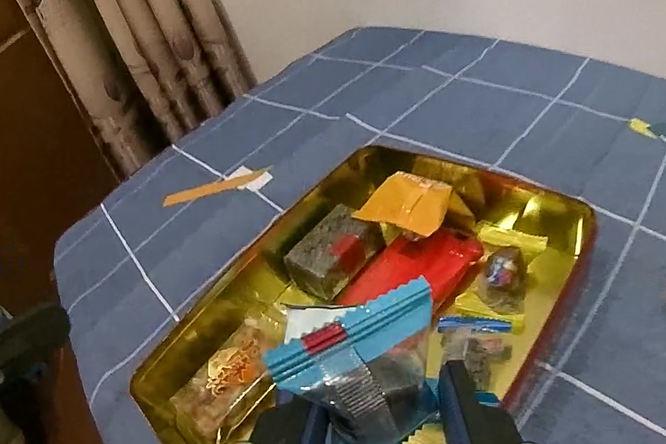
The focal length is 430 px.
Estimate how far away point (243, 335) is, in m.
0.256
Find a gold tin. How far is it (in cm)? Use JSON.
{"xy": [568, 201], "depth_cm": 22.7}
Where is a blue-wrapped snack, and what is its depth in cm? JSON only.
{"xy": [360, 368], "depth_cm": 9.4}
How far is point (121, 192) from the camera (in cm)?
48.3
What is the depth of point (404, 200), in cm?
27.1
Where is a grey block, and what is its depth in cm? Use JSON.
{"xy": [325, 256], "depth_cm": 27.4}
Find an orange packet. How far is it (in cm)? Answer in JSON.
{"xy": [406, 203], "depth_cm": 27.0}
